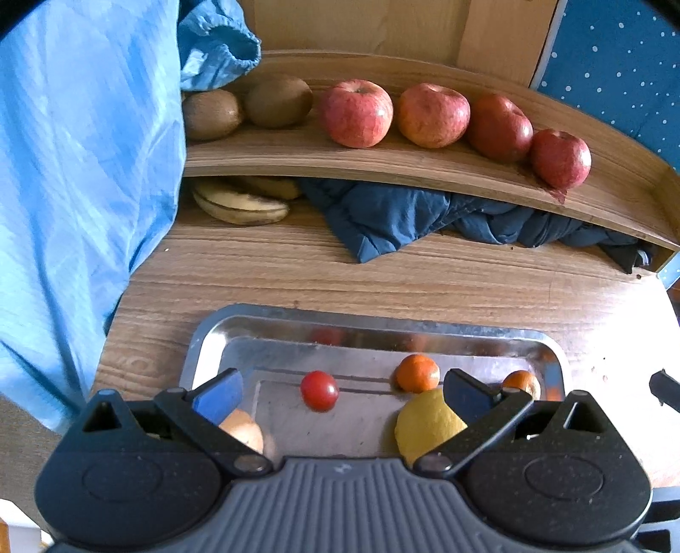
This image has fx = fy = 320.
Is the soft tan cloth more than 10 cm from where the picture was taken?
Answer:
Can't see any soft tan cloth
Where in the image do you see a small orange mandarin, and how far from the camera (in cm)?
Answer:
(x=417, y=373), 21 cm
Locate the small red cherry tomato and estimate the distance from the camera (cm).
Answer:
(x=319, y=390), 21 cm
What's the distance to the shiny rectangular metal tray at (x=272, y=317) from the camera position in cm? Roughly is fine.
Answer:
24 cm
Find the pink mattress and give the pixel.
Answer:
Not found
